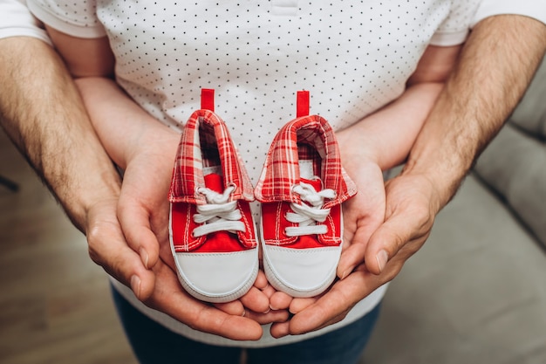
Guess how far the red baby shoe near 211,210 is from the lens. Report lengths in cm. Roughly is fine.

about 40 cm

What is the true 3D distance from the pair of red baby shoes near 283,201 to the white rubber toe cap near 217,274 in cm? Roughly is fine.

about 6 cm

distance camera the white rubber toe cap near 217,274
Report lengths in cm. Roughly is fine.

about 40 cm

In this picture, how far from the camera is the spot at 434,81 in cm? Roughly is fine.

about 50 cm

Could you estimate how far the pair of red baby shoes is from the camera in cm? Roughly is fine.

about 43 cm

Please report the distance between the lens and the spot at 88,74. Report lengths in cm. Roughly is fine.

about 48 cm

